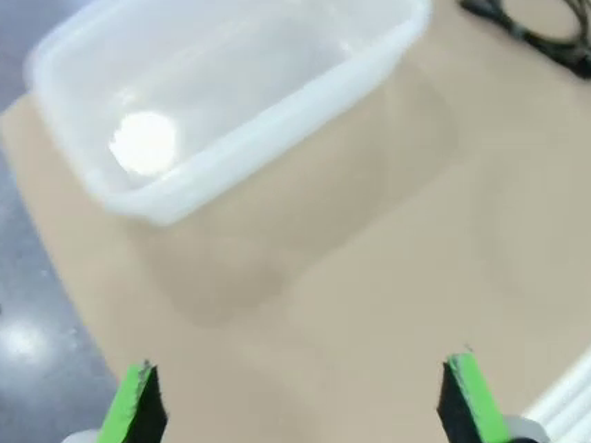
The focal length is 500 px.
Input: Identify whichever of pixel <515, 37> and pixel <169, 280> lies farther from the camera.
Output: pixel <515, 37>
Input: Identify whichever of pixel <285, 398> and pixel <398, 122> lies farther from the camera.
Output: pixel <398, 122>
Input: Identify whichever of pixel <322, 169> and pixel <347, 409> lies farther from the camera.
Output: pixel <322, 169>
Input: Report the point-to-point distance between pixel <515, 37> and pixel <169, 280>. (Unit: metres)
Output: 0.476 m
